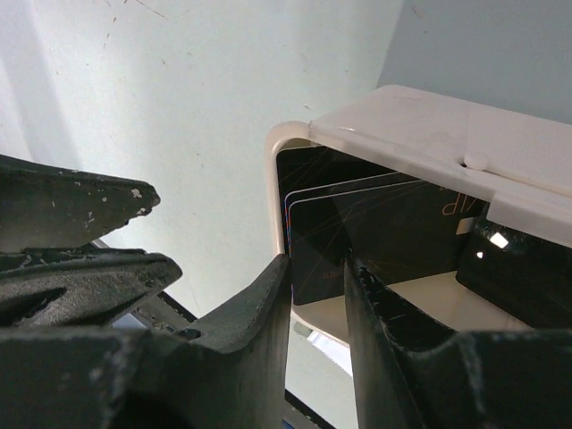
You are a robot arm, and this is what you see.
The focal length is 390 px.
Query: The thin dark credit card at (401,222) — how far ahead of the fingertips along the approach axis in mm? A rough figure will do.
Result: The thin dark credit card at (401,222): 9 mm.
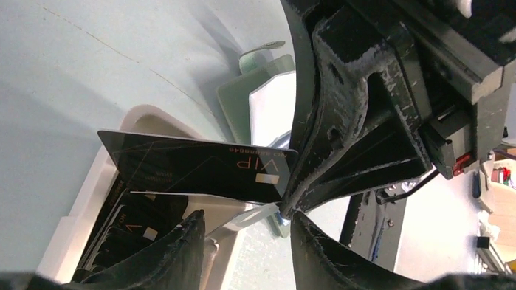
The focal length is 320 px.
Query: The black VIP credit card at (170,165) — how far ahead of the fingertips along the approach axis in mm? A rough figure will do.
Result: The black VIP credit card: 13 mm.
